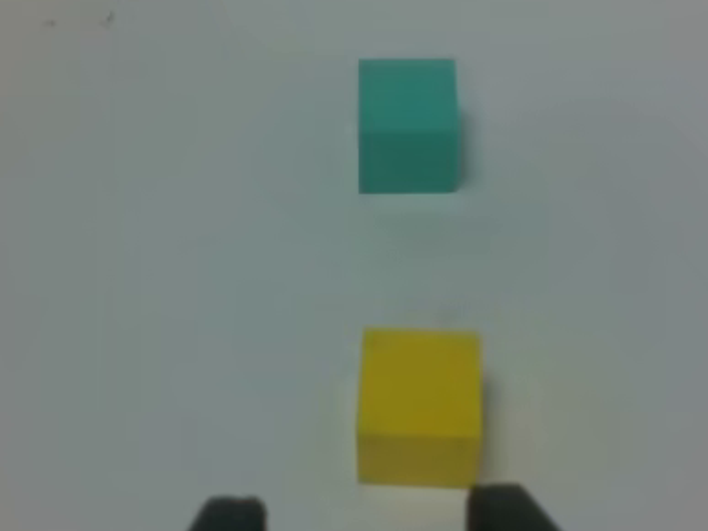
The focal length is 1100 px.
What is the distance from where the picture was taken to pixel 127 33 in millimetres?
497

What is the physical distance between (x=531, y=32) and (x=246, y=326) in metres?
0.198

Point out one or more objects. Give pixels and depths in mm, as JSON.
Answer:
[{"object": "yellow cube", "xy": [419, 405], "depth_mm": 343}, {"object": "teal cube", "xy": [407, 125], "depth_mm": 413}]

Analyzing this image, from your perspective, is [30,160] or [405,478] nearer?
[405,478]

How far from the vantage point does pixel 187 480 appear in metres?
0.359

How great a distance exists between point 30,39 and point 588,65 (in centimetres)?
24.8

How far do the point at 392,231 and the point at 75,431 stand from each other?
0.140 meters

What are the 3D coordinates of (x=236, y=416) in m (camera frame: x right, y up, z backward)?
(-0.040, -0.051, -0.374)

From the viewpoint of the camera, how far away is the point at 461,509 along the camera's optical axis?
0.353 m

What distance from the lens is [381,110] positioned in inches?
16.46

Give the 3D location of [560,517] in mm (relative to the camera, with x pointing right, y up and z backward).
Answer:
(65, -79, -351)

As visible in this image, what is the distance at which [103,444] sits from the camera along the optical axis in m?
0.367

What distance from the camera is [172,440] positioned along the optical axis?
36.8 centimetres

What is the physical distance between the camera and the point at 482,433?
1.213 feet

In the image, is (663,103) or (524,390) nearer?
(524,390)

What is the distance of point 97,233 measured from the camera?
42.4 centimetres

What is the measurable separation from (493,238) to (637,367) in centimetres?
7.3

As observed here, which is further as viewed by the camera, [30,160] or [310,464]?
[30,160]
